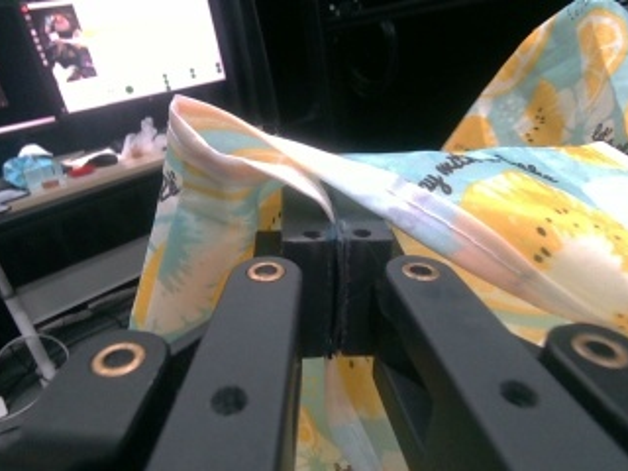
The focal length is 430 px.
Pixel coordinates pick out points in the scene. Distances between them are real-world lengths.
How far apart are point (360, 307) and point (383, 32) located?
1483 mm

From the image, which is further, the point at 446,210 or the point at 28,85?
the point at 28,85

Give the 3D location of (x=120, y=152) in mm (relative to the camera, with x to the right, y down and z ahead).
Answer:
(-633, -273, 1366)

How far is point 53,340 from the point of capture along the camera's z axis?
1.44 m

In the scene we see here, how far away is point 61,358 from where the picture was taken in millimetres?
1464

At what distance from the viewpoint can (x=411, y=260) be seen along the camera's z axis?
8.6cm

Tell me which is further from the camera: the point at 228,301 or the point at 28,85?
the point at 28,85

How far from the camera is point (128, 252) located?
165.0 cm

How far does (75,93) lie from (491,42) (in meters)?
1.32

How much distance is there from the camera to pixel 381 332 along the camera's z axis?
88 millimetres

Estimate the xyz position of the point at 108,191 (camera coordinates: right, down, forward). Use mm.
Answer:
(-500, -107, 1016)

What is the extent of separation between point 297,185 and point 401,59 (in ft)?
4.79

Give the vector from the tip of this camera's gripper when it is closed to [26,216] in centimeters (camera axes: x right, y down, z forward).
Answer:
(-62.4, -3.6, 78.5)

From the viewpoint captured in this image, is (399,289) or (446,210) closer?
(399,289)

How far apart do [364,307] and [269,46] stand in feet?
5.58

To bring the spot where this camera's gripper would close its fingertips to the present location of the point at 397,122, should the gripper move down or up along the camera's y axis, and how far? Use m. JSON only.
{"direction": "up", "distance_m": 0.391}

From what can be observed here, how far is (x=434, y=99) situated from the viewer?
4.641 feet

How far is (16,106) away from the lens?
4.205 feet

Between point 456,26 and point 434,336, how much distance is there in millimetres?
1463

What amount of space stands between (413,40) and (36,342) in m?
1.60

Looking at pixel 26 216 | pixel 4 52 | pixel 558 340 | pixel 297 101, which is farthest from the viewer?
pixel 297 101

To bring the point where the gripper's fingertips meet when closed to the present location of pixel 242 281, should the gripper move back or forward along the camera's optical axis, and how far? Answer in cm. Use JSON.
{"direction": "back", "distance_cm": 3.1}

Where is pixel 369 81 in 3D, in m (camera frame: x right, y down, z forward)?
(0.192, -0.535, 1.487)

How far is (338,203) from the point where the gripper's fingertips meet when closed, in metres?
0.007

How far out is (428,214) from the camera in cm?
10.5

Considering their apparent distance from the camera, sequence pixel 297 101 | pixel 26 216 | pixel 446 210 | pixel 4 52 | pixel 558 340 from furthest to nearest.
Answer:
1. pixel 297 101
2. pixel 4 52
3. pixel 26 216
4. pixel 446 210
5. pixel 558 340

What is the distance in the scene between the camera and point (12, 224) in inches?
34.63
